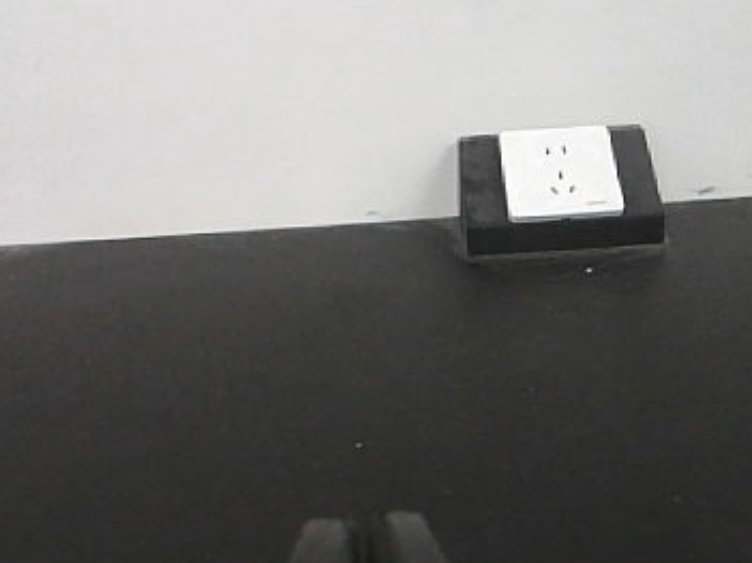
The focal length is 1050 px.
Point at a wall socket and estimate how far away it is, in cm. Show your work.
Location: (560, 168)
Endpoints: (504, 177), (615, 169)
Span in the image = √((615 − 504)² + (177 − 169)²) = 111 px
Physical span ≈ 8.4 cm
Depth = focal length × physical span / span in the image = 1050 × 8.4 / 111 = 79.5 cm
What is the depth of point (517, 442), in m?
0.549
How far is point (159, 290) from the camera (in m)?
0.764
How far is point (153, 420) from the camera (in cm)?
59.7
